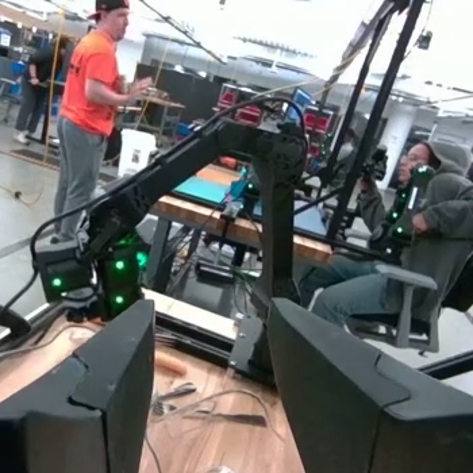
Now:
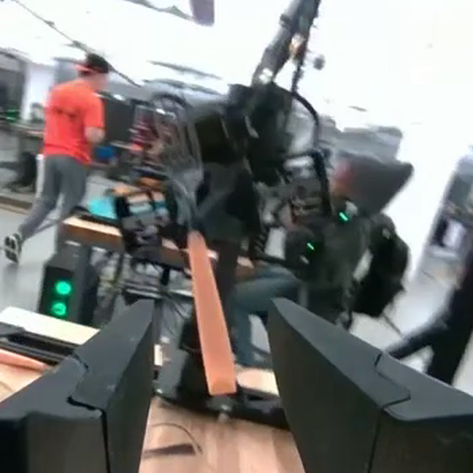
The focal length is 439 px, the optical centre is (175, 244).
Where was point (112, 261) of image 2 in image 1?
[188, 237]
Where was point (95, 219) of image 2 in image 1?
[175, 195]
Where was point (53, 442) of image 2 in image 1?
on the gripper
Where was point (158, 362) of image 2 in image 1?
[232, 337]
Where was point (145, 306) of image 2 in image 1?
on the gripper
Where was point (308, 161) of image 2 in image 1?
moved
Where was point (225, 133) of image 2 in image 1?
moved
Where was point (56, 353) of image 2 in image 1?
hidden
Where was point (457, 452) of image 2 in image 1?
on the gripper
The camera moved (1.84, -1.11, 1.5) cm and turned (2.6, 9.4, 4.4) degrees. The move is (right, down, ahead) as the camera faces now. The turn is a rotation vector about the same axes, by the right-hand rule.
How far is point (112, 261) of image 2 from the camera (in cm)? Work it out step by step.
Match in image 1: (188, 237)
Lens distortion: small
With the camera's turn undone = (188, 237) rotated by (-2.6, -9.4, -4.4) degrees = (116, 259)
Parallax in x = 116 − 112 = 4 px, too small to triangulate
Depth by eye ≈ 265.4 cm
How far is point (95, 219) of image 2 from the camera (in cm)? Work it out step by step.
Match in image 1: (175, 195)
Lens distortion: small
With the camera's turn undone = (175, 195) rotated by (-2.6, -9.4, -4.4) degrees = (99, 217)
Parallax in x = 99 − 95 = 4 px, too small to triangulate
Depth by eye ≈ 193.6 cm
